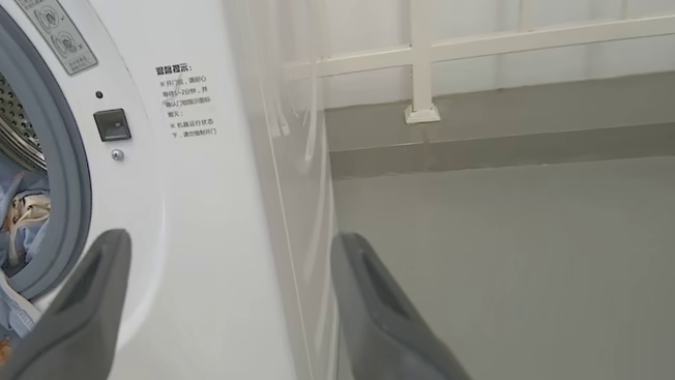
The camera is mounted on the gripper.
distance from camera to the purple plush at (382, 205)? Not found
Camera-wise, the point at (265, 206) or the point at (578, 128), which is closer? The point at (265, 206)
